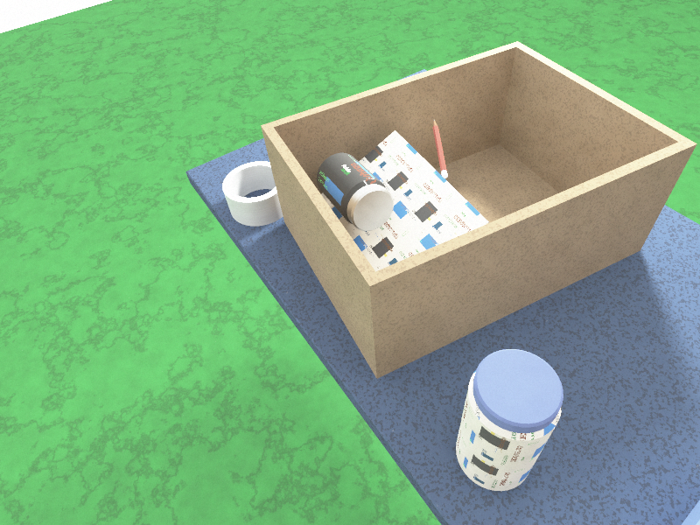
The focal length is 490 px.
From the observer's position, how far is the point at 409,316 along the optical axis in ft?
1.653

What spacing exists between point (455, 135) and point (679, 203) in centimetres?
172.7

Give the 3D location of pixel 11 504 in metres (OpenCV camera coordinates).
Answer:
(-0.983, 0.703, 1.431)

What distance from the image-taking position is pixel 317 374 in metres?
1.633

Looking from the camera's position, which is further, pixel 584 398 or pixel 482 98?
pixel 482 98

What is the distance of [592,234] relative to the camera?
0.567m

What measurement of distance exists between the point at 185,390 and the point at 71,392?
1.296 ft

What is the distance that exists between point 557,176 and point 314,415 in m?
1.093

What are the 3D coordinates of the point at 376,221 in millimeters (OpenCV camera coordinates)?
(32, -48, 586)

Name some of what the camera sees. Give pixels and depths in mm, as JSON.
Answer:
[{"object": "jar", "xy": [507, 418], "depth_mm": 371}, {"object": "pencil", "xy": [439, 150], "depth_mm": 625}]

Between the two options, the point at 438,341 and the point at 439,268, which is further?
the point at 438,341

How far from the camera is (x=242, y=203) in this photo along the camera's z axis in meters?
0.718

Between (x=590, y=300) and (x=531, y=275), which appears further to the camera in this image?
(x=590, y=300)

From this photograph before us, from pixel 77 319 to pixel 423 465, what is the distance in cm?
176.1

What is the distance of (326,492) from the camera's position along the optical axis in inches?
54.55

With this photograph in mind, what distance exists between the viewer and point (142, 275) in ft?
6.541

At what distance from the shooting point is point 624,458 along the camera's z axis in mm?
487

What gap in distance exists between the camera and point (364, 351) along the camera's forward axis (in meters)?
0.570
